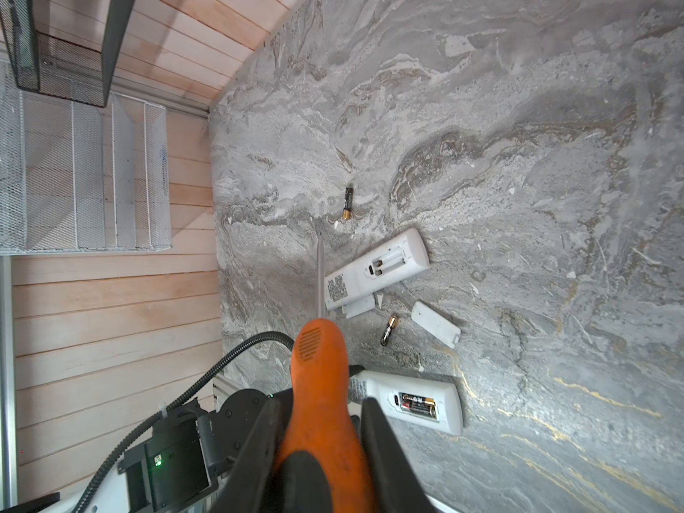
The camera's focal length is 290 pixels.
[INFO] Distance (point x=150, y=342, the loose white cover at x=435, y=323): 0.739 m
